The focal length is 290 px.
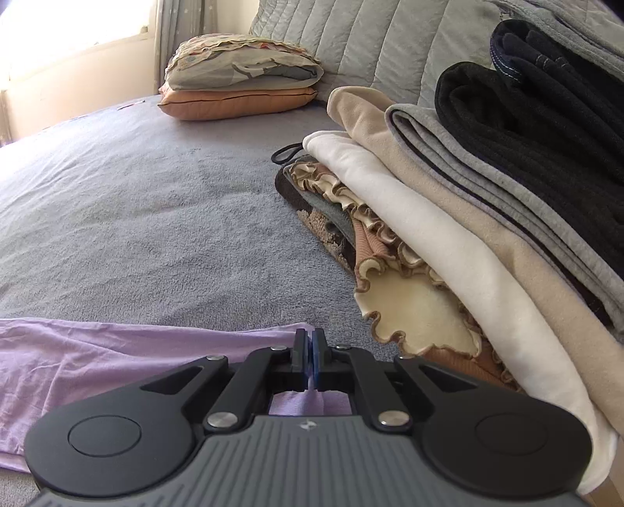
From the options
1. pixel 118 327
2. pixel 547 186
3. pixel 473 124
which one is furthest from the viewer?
pixel 118 327

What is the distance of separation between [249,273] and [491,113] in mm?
232

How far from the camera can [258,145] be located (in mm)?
481

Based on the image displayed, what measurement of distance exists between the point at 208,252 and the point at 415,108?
0.214 metres

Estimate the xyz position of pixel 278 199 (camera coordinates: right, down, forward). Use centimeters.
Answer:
(-3.5, -7.6, 33.8)

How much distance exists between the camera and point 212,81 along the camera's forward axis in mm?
550

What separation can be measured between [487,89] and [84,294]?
37.3 cm

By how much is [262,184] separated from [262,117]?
0.387 metres

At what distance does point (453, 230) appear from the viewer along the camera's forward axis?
0.154 metres

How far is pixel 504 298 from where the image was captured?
0.123 metres

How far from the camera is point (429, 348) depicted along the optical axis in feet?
0.465

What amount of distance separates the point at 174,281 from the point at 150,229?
98 mm

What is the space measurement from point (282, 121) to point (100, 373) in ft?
2.061

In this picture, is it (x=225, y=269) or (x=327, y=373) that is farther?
(x=225, y=269)

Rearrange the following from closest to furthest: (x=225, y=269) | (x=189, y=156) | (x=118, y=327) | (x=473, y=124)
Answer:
1. (x=473, y=124)
2. (x=118, y=327)
3. (x=225, y=269)
4. (x=189, y=156)

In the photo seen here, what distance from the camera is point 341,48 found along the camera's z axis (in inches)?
23.83

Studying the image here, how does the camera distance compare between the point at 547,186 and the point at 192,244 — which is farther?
the point at 192,244

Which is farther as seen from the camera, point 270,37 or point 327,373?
point 270,37

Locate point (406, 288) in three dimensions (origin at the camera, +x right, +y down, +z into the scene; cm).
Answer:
(6.3, 1.5, 17.7)

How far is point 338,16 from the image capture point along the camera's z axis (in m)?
0.591

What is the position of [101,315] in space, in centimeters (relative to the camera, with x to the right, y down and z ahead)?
(-17.2, 4.3, 19.5)

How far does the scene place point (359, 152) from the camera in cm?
23.2

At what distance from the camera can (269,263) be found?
25.0 centimetres
